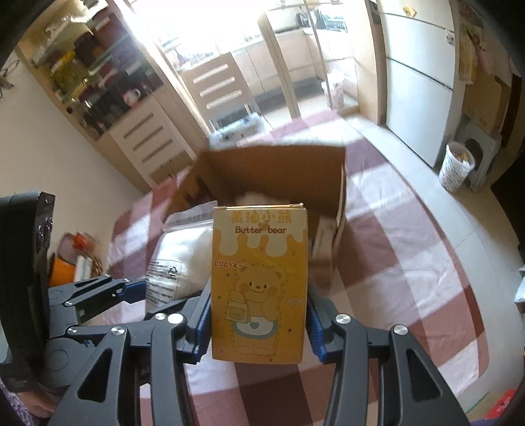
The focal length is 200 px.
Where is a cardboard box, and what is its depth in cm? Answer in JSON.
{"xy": [308, 175], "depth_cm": 28.3}
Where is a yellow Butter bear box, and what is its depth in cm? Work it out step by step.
Location: (259, 255)
Endpoints: (211, 282), (306, 284)
Apparent size = sqrt((306 - 211)^2 + (284 - 282)^2) = 95 px
Actual size ≈ 4.5 cm
Depth = focal length * actual size / apparent size = 200 * 4.5 / 95 = 9.5 cm
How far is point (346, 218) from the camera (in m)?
0.346
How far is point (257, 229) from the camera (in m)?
0.094
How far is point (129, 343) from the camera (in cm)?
6.1
